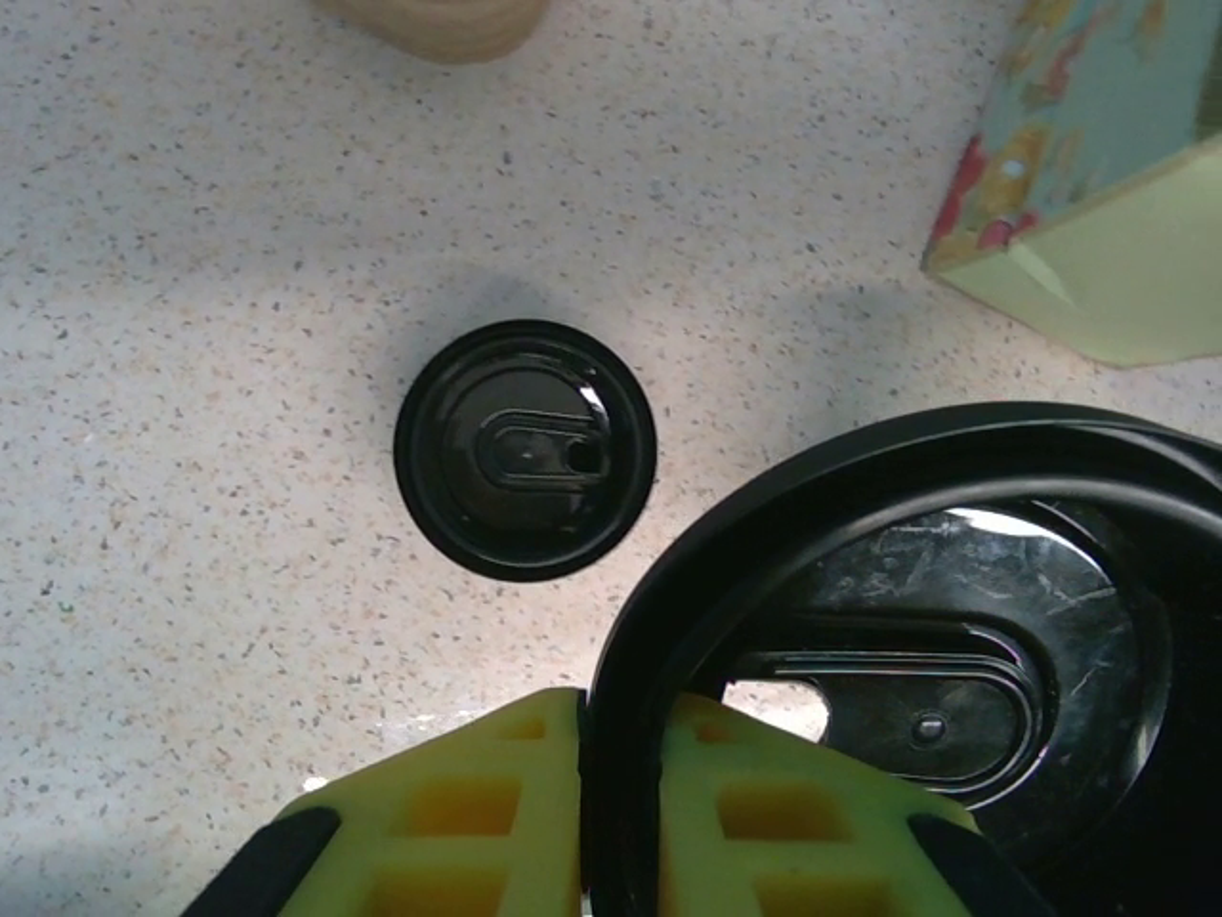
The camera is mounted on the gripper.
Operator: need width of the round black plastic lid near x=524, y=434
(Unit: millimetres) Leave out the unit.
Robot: 89
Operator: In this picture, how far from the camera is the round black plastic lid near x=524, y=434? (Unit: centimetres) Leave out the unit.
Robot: 27.0
